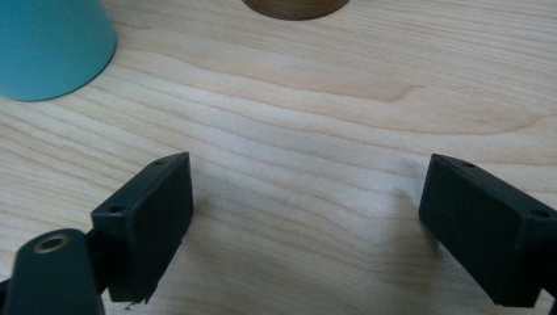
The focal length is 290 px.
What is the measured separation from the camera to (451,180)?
0.248ft

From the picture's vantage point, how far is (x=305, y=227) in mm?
98

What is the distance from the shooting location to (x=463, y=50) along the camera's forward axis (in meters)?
0.137

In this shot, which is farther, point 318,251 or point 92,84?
point 92,84

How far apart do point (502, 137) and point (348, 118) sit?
0.062 m

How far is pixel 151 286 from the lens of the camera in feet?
0.218

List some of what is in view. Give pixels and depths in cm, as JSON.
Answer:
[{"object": "teal cup", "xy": [50, 45], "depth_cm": 11.0}]

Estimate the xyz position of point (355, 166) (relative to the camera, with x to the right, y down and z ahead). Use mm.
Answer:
(29, 3, 109)

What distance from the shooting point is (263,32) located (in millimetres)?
144

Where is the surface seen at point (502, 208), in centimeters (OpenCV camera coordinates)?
(4.8, 1.1, 6.1)

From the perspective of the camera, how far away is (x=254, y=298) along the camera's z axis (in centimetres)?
8.8

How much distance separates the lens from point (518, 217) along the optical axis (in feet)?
0.189

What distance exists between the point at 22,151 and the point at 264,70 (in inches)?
4.13

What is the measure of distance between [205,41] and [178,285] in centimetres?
11.1

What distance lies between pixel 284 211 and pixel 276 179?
1.3 centimetres

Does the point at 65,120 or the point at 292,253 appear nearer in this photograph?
the point at 292,253

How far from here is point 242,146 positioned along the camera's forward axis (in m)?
0.114

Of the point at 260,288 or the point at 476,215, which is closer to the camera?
the point at 476,215
